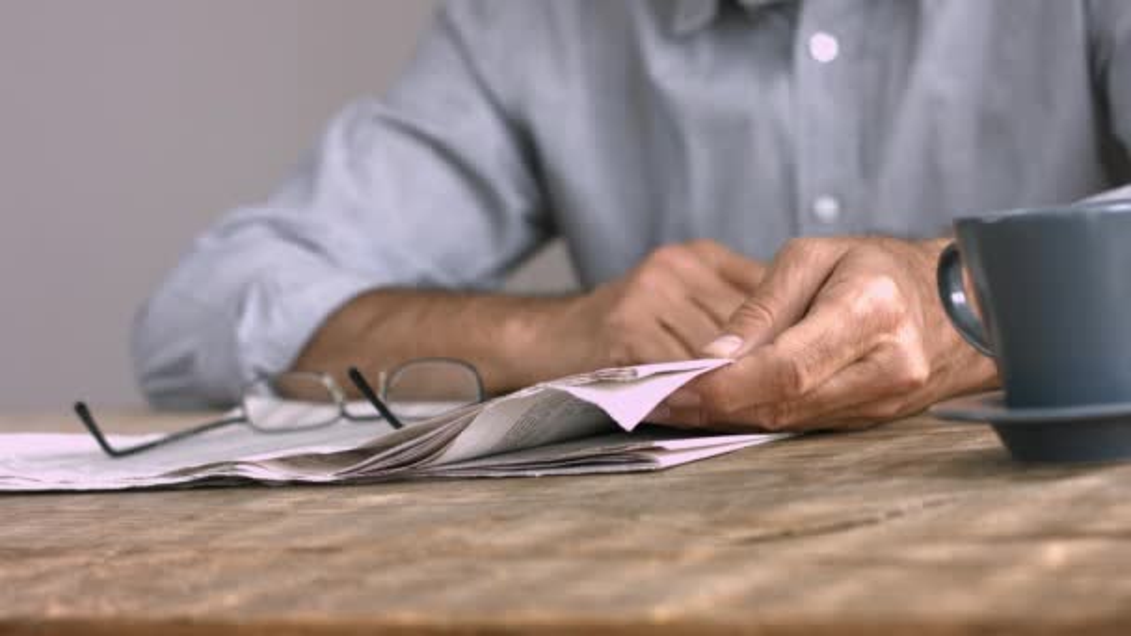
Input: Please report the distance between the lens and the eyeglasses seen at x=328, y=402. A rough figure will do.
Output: 1.2 m
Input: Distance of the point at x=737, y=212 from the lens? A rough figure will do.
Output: 1.4 m
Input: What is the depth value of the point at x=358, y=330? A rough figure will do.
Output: 1.3 m
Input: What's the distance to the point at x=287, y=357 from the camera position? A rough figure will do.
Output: 1.4 m
